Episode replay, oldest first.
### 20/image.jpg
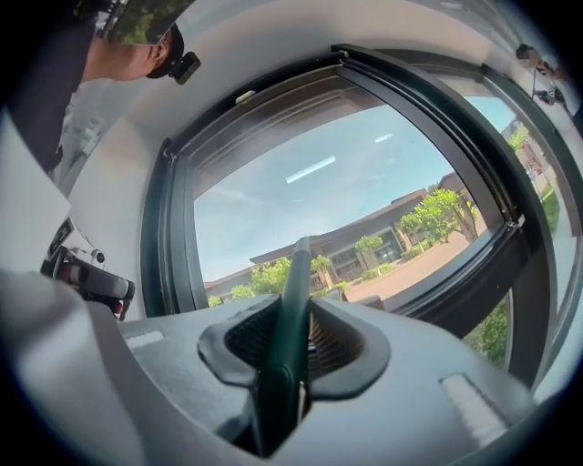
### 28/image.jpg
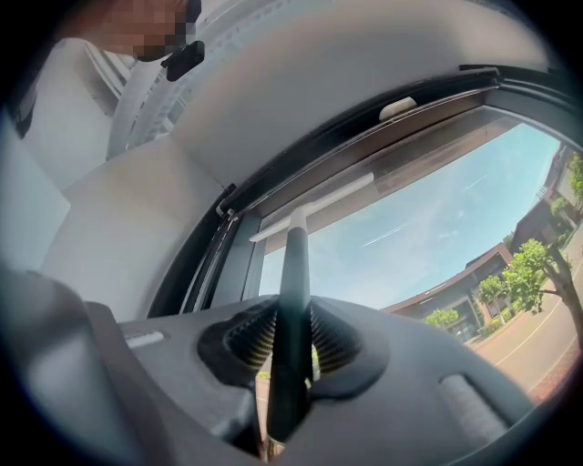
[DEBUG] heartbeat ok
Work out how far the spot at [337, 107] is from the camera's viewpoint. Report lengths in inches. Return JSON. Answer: {"result_in": 9.8}
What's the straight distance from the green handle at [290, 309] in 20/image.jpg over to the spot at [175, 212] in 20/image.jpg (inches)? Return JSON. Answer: {"result_in": 19.2}
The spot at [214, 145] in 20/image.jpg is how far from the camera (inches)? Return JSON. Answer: {"result_in": 19.6}
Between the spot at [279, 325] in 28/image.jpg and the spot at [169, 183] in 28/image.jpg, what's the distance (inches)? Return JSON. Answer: {"result_in": 14.4}
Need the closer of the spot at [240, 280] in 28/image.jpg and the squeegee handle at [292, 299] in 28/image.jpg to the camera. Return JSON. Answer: {"result": "squeegee handle at [292, 299] in 28/image.jpg"}
